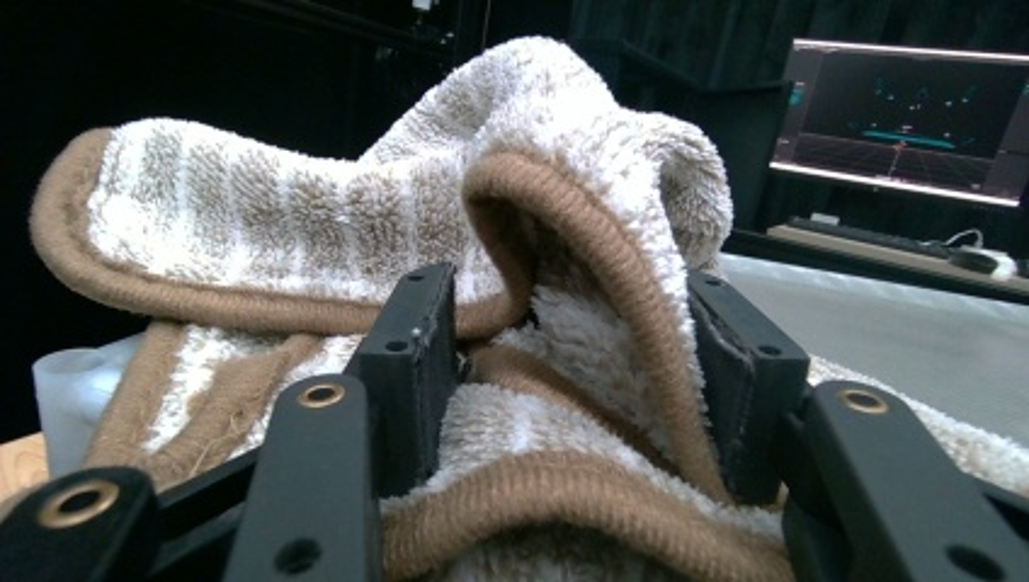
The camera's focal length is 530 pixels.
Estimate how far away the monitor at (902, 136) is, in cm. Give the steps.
Real span ~ 34.6 cm
Opposite edges: (899, 190), (909, 47)
Span in the image = sqrt((909 - 899)**2 + (190 - 47)**2) = 143 px
Depth = focal length * real span / span in the image = 530 * 34.6 / 143 = 128.2 cm
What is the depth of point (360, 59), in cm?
129.5
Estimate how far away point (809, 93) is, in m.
1.39
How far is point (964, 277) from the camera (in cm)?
104.1
